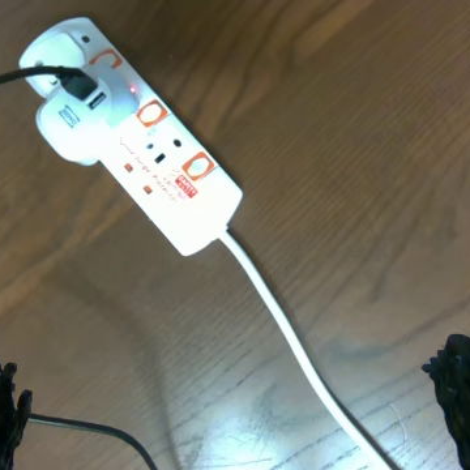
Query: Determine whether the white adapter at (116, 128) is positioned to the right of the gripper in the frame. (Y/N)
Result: N
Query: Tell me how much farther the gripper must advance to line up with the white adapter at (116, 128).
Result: 230 millimetres
